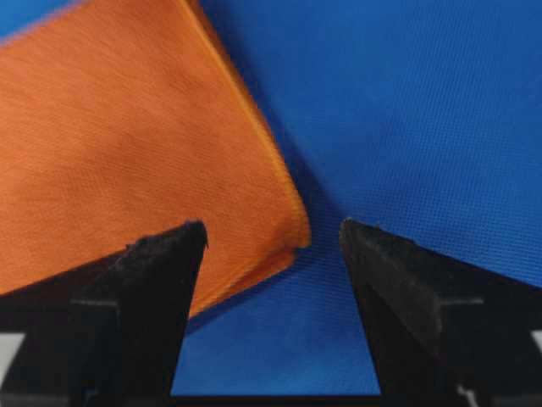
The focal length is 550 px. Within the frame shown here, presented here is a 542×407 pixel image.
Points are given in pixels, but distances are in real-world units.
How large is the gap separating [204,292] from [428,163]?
0.100 meters

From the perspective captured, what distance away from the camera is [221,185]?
21.9 centimetres

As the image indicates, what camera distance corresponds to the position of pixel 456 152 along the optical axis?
21.6 centimetres

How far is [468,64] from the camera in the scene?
225 mm

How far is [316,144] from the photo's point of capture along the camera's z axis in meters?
0.221

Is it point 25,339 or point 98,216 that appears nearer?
point 25,339

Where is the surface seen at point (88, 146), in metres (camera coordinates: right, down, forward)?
(-0.074, -0.027, 0.228)

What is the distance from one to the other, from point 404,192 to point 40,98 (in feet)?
0.513

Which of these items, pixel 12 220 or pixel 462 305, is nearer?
pixel 462 305

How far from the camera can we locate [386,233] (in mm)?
137

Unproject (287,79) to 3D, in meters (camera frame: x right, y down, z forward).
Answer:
(0.008, -0.055, 0.229)

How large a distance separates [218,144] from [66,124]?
0.216 ft

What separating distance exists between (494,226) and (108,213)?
0.491 ft

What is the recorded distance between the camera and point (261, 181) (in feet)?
0.714

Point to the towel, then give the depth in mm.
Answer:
[126, 145], 227 mm

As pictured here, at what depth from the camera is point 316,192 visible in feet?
0.710

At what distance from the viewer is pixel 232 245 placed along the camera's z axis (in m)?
0.213

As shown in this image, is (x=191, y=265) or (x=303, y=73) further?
(x=303, y=73)
